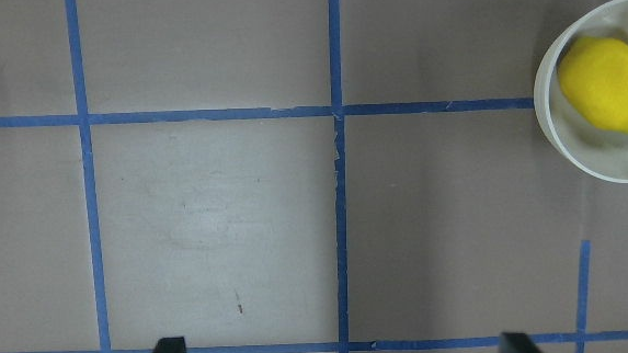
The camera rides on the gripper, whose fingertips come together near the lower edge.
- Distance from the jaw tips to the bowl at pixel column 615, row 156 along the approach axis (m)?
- About 0.319 m
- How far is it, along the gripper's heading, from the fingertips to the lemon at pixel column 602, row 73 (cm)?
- About 27.7 cm
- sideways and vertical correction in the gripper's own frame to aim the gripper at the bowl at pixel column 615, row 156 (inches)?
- Right 11.0 in; up 1.1 in
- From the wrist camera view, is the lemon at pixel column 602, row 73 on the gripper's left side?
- No
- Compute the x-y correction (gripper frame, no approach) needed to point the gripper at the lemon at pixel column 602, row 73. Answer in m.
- Right 0.237 m; up 0.101 m
